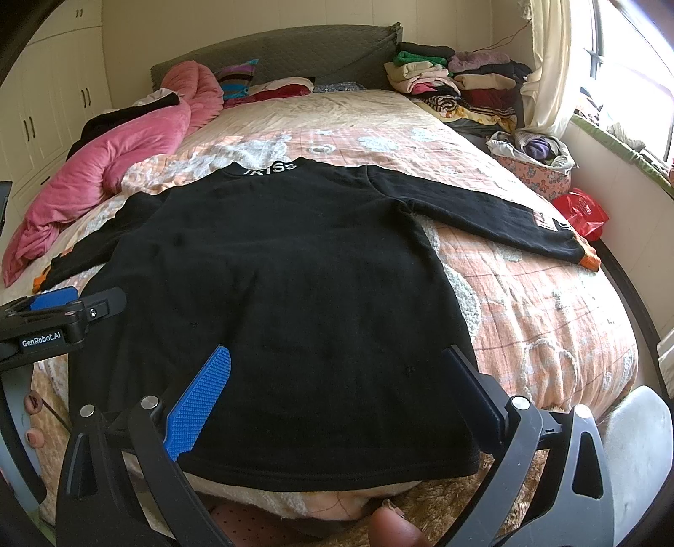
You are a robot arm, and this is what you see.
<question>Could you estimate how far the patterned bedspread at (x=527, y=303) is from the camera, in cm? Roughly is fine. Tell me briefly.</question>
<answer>The range from the camera to the patterned bedspread at (x=527, y=303) is 21 cm.</answer>
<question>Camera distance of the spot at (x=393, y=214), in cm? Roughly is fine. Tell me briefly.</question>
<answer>The spot at (x=393, y=214) appears at a camera distance of 29 cm.</answer>
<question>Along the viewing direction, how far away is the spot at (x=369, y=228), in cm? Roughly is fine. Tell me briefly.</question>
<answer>The camera is separated from the spot at (x=369, y=228) by 28 cm.</answer>
